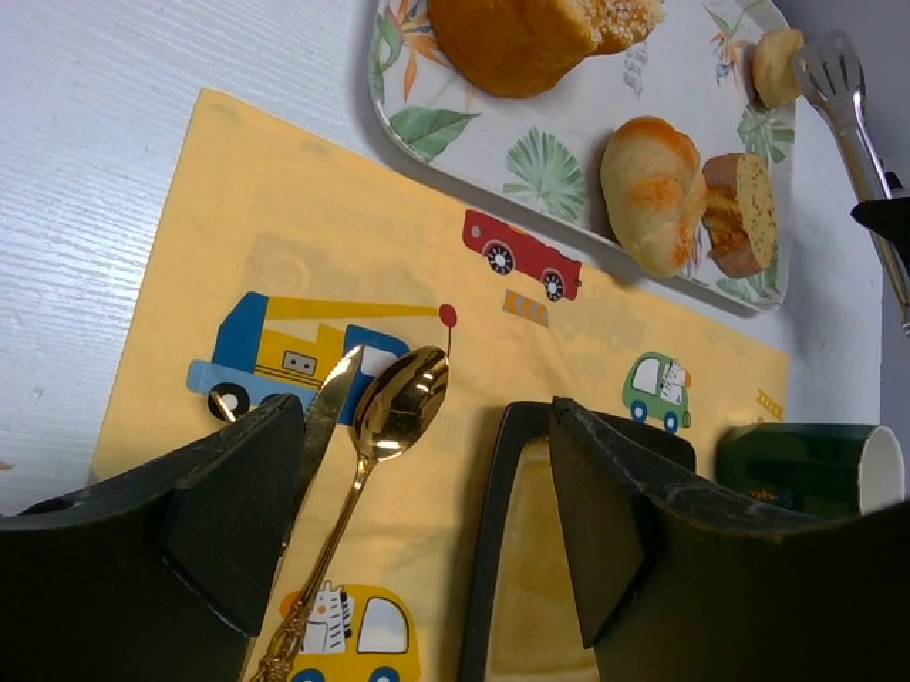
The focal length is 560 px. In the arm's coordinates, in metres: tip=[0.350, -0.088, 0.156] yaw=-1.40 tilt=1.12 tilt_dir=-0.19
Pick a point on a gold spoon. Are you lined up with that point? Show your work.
Gold spoon: at (400, 405)
Where the gripper would land if lowered vertically: (257, 410)
Offset right in the image: about 0.060 m
Offset up in the image: about 0.002 m
Image right, in the arm's axes = (cos(yaw), sin(yaw)) = (cos(-1.40), sin(-1.40)) = (0.170, -0.985)
Image up, in the arm's axes = (-sin(yaw), cos(yaw)) = (0.985, 0.170)
Move = offset right * image right + offset up * image up = 0.060 * (0.170, -0.985) + 0.002 * (0.985, 0.170) = (0.012, -0.059) m
Target = tip + move = (0.350, -0.088) + (0.012, -0.059) = (0.362, -0.147) m
Distance to move = sqrt(0.012^2 + (-0.059)^2) = 0.060 m
Lined up (within 0.02 m)? 0.060 >= 0.02, so no
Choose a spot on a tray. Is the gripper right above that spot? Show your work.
Tray: at (532, 149)
Where the gripper would land if lowered vertically: (257, 410)
Offset right in the image: about 0.165 m
Offset up in the image: about 0.169 m
Image right, in the arm's axes = (cos(yaw), sin(yaw)) = (cos(-1.40), sin(-1.40)) = (0.170, -0.985)
Image up, in the arm's axes = (-sin(yaw), cos(yaw)) = (0.985, 0.170)
Move = offset right * image right + offset up * image up = 0.165 * (0.170, -0.985) + 0.169 * (0.985, 0.170) = (0.195, -0.134) m
Target = tip + move = (0.350, -0.088) + (0.195, -0.134) = (0.545, -0.222) m
Distance to move = sqrt(0.195^2 + (-0.134)^2) = 0.237 m
Lined up (within 0.02 m)? 0.237 >= 0.02, so no
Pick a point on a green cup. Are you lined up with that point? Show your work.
Green cup: at (822, 469)
Where the gripper would land if lowered vertically: (257, 410)
Offset right in the image: about 0.377 m
Offset up in the image: about -0.043 m
Image right, in the arm's axes = (cos(yaw), sin(yaw)) = (cos(-1.40), sin(-1.40)) = (0.170, -0.985)
Image up, in the arm's axes = (-sin(yaw), cos(yaw)) = (0.985, 0.170)
Move = offset right * image right + offset up * image up = 0.377 * (0.170, -0.985) + (-0.043) * (0.985, 0.170) = (0.022, -0.379) m
Target = tip + move = (0.350, -0.088) + (0.022, -0.379) = (0.372, -0.467) m
Distance to move = sqrt(0.022^2 + (-0.379)^2) = 0.380 m
Lined up (within 0.02 m)? 0.380 >= 0.02, so no
